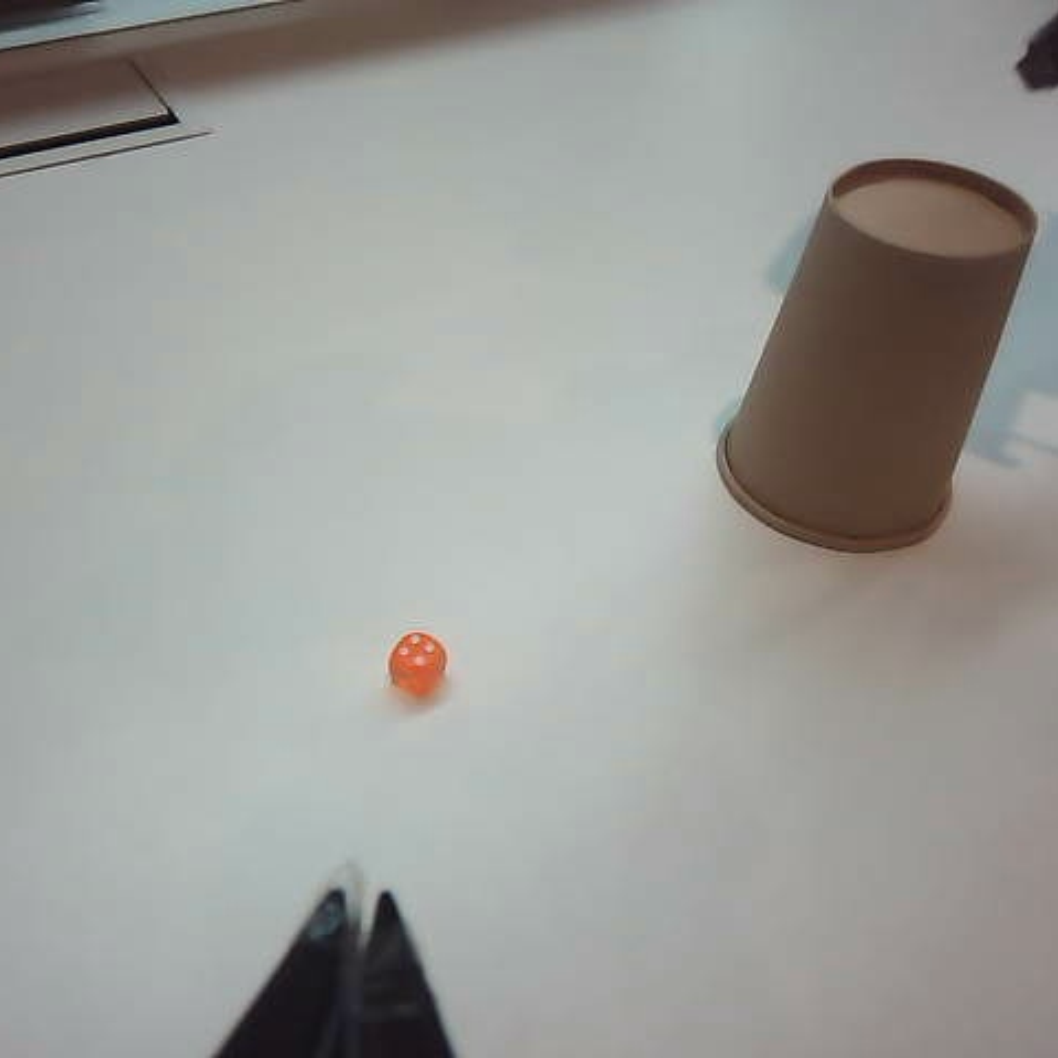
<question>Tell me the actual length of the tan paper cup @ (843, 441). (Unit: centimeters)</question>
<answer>Around 10.9 cm.</answer>
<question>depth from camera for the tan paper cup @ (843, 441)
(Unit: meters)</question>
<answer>Around 0.281 m.</answer>
